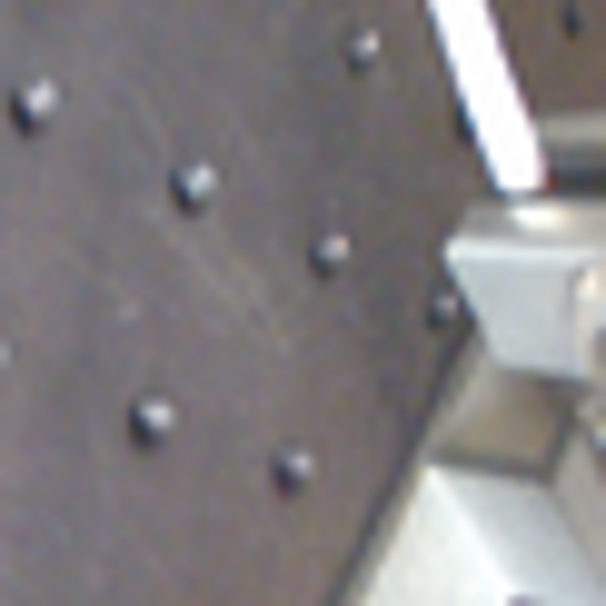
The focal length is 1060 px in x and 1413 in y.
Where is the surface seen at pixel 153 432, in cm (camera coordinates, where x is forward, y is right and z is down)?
(14.0, -2.0, 1.3)

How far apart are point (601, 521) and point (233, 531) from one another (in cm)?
5.5

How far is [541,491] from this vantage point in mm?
150

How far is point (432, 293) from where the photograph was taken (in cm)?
17.2

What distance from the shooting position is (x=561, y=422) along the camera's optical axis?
6.11 inches

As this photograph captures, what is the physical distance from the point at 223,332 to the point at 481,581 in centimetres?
5.9

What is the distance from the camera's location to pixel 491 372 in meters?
0.172

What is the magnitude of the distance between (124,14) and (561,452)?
0.254 feet

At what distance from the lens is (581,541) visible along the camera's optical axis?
0.153 meters

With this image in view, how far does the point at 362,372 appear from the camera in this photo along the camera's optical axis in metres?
0.163

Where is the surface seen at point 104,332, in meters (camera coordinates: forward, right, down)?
(0.135, -0.026, 0.003)

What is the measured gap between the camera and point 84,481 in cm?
13.3

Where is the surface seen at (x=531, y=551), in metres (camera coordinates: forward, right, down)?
(0.163, 0.036, 0.030)

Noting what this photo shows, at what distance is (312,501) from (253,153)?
0.040 metres

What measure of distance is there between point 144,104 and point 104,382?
2.8 centimetres

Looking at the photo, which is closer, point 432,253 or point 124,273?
point 124,273

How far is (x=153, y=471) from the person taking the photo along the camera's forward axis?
0.140 meters

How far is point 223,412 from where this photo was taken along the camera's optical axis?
0.482 feet

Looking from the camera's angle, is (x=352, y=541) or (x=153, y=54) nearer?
(x=153, y=54)

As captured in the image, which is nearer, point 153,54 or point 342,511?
point 153,54
